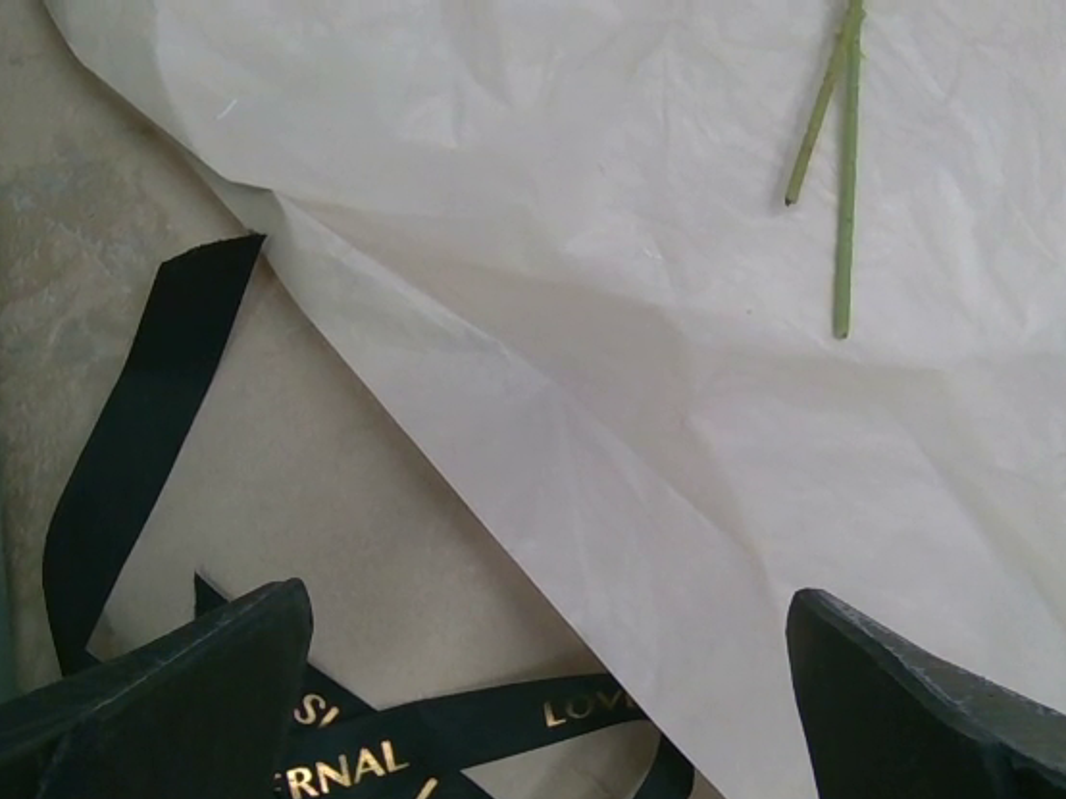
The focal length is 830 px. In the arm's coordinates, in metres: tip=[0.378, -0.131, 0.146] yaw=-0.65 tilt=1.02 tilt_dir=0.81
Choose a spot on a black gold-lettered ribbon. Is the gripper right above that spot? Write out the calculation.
Black gold-lettered ribbon: at (381, 759)
Going straight down, the gripper lands at: (485, 604)
Error right in the image: about -0.031 m
Error up in the image: about -0.048 m
Image right, in the arm's axes = (cos(yaw), sin(yaw)) = (cos(-0.65), sin(-0.65)) = (0.796, -0.605)
Image up, in the arm's axes = (-sin(yaw), cos(yaw)) = (0.605, 0.796)
Move = error right * image right + error up * image up = -0.031 * (0.796, -0.605) + (-0.048) * (0.605, 0.796) = (-0.054, -0.019) m
Goal = tip + move = (0.378, -0.131) + (-0.054, -0.019) = (0.324, -0.150) m
Length of the move = sqrt((-0.054)^2 + (-0.019)^2) = 0.057 m
Lined up (within 0.02 m)? 0.057 >= 0.02, so no
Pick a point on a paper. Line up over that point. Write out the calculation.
Paper: at (1038, 466)
Going straight down, the gripper lands at: (485, 604)
Error right in the image: about 0.215 m
Error up in the image: about 0.056 m
Image right, in the arm's axes = (cos(yaw), sin(yaw)) = (cos(-0.65), sin(-0.65)) = (0.796, -0.605)
Image up, in the arm's axes = (-sin(yaw), cos(yaw)) = (0.605, 0.796)
Move = error right * image right + error up * image up = 0.215 * (0.796, -0.605) + 0.056 * (0.605, 0.796) = (0.205, -0.085) m
Goal = tip + move = (0.378, -0.131) + (0.205, -0.085) = (0.583, -0.216) m
Length of the move = sqrt(0.205^2 + (-0.085)^2) = 0.222 m
Already lined up (within 0.02 m)? 0.222 >= 0.02, so no
